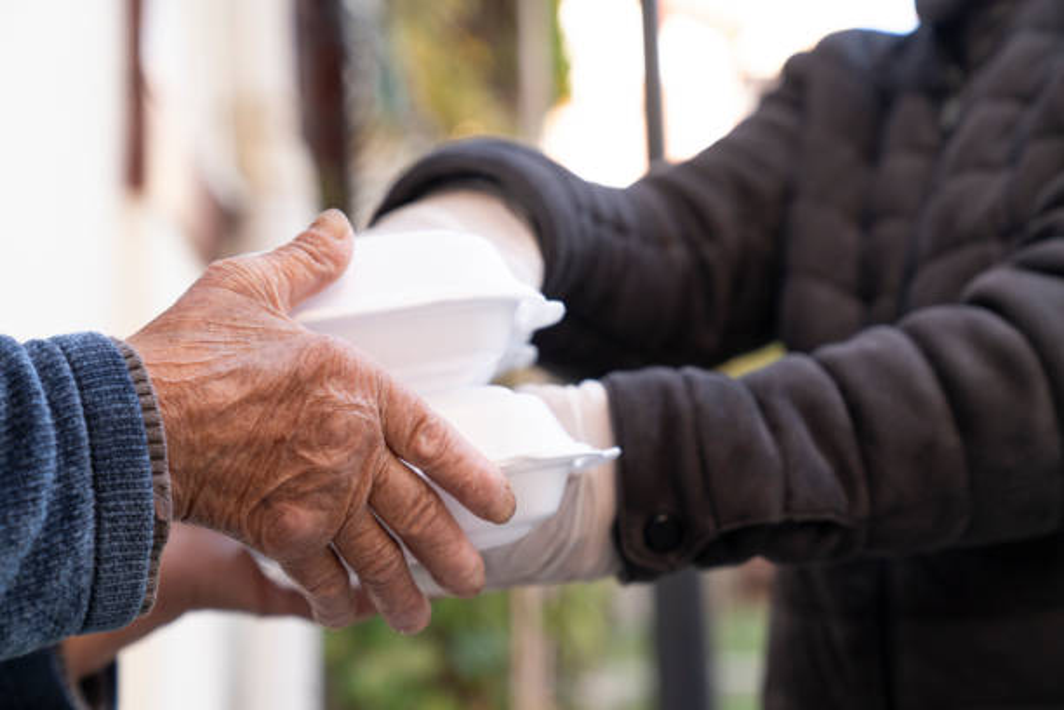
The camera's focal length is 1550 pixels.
farther from camera (the container lid seen at (416,275) vs the jacket cuff seen at (155,465)): container lid
line length the white latex glove seen at (578,507) to the white styrofoam food container seen at (513,456) (cm): 7.3
the white styrofoam food container seen at (513,456) range from camera (cm): 78.0
